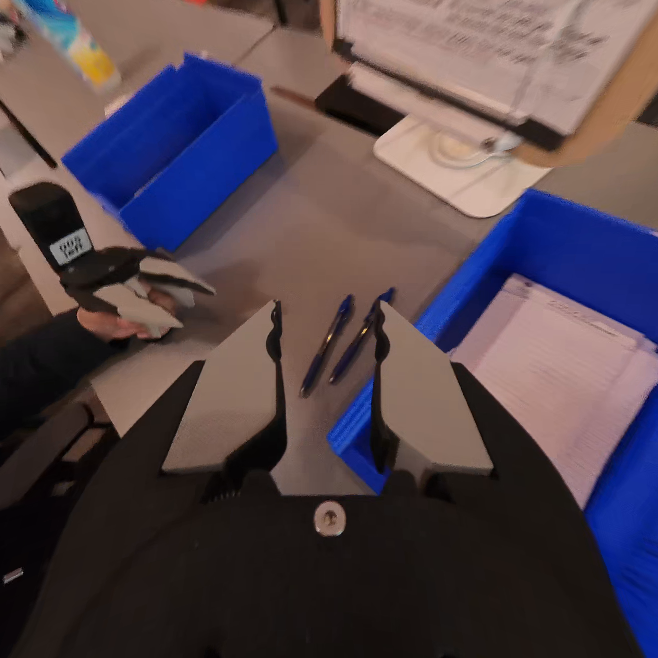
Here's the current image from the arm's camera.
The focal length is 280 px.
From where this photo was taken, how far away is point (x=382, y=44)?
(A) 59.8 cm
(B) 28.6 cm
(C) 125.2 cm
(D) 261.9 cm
(B)
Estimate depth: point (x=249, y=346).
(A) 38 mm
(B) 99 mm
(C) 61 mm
(B)
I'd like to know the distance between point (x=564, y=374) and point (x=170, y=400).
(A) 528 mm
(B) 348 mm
(B)
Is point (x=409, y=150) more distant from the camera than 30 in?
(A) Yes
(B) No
(B)
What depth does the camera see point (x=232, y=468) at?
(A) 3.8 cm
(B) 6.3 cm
(B)
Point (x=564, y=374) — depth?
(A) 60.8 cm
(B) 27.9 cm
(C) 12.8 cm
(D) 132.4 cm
(B)
